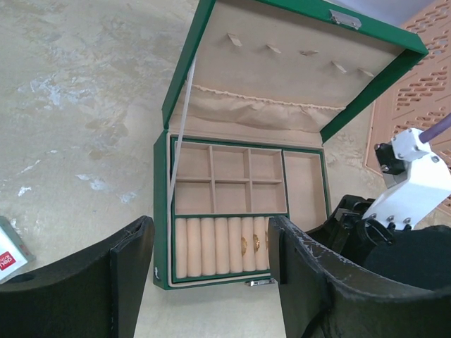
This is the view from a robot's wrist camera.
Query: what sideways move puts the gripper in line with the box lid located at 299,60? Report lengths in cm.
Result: It's 7.7cm to the right.
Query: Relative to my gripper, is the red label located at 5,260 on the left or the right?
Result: I'm going with left.
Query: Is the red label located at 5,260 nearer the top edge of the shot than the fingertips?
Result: No.
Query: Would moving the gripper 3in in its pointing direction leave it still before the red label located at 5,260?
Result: no
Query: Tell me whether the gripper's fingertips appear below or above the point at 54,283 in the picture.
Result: In the picture, the gripper's fingertips are above the point at 54,283.
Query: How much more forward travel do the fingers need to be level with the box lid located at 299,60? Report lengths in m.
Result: 0.204m more.
